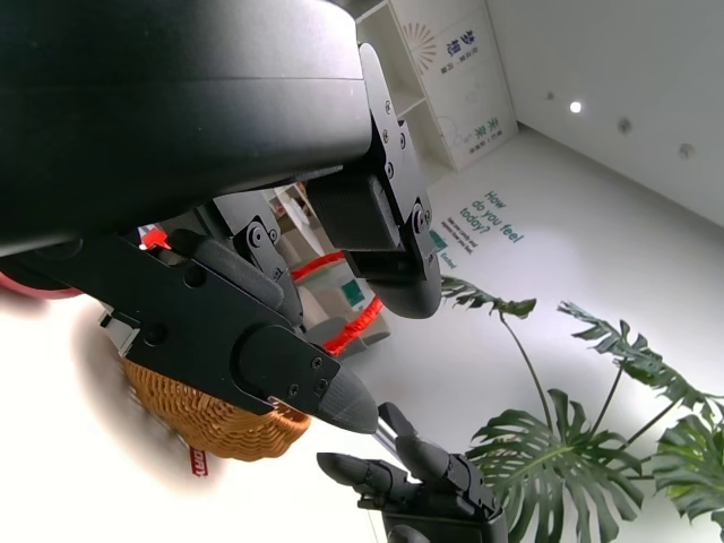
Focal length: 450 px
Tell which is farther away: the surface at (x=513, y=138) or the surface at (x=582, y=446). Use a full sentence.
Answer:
Of the surface at (x=513, y=138) and the surface at (x=582, y=446), the more remote from the camera is the surface at (x=513, y=138).
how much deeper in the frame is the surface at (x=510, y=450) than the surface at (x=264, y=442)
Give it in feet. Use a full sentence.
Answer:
From the viewpoint, the surface at (x=510, y=450) is farther than the surface at (x=264, y=442) by approximately 4.0 ft.
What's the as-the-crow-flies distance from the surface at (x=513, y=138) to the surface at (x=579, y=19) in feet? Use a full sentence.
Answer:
distance from the surface at (x=513, y=138) to the surface at (x=579, y=19) is roughly 4.7 ft
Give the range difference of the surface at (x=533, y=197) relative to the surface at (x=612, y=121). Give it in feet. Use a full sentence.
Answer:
The offset in depth of the surface at (x=533, y=197) relative to the surface at (x=612, y=121) is 1.9 ft.
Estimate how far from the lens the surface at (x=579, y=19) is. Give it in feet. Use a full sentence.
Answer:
The image puts the surface at (x=579, y=19) at a depth of 8.8 ft.
